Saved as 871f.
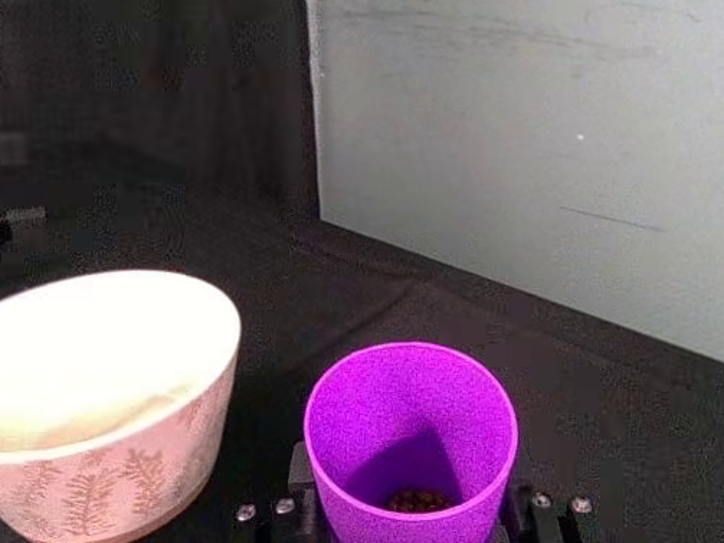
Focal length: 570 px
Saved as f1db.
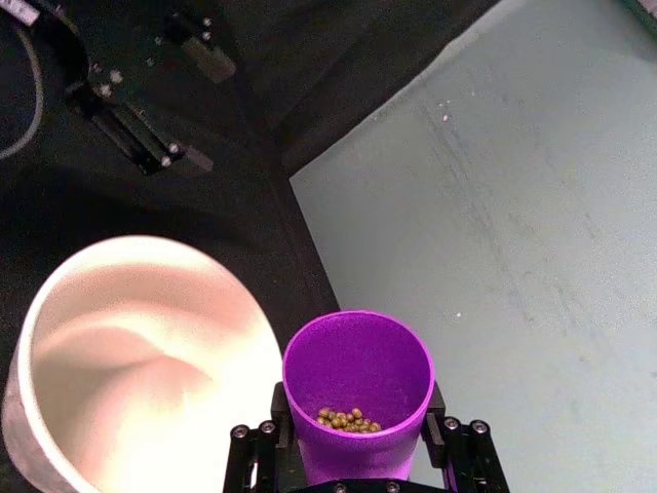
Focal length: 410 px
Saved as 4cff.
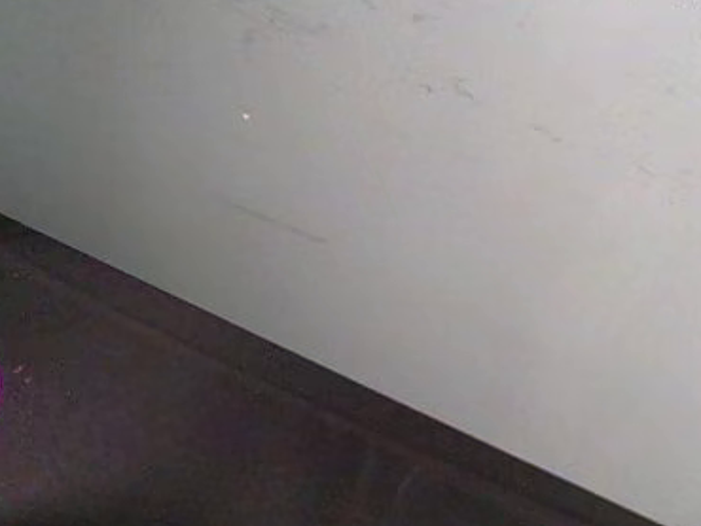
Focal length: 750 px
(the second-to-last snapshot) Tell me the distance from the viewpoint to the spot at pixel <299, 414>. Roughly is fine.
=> About 13 centimetres.
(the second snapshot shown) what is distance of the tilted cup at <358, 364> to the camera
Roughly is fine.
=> 16 centimetres from the camera.
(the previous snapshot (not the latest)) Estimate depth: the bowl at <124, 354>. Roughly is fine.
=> The bowl at <124, 354> sits about 24 centimetres away.
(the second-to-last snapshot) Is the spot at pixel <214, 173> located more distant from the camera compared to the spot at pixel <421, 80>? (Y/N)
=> N
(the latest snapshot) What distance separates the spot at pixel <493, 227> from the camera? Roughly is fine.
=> Close to 69 centimetres.
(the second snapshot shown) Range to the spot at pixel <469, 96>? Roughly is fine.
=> Approximately 71 centimetres.
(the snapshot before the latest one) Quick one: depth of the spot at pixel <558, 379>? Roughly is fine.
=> It's roughly 61 centimetres from the lens.
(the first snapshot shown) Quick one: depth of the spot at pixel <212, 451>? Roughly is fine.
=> The camera is 26 centimetres from the spot at pixel <212, 451>.
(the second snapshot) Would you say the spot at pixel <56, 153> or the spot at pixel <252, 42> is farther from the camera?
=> The spot at pixel <252, 42>.
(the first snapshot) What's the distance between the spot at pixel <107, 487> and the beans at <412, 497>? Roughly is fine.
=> I get 12 centimetres.
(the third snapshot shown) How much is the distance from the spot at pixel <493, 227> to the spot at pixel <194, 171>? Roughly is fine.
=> Approximately 31 centimetres.
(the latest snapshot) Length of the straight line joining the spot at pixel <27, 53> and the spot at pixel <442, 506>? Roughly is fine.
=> Just about 67 centimetres.
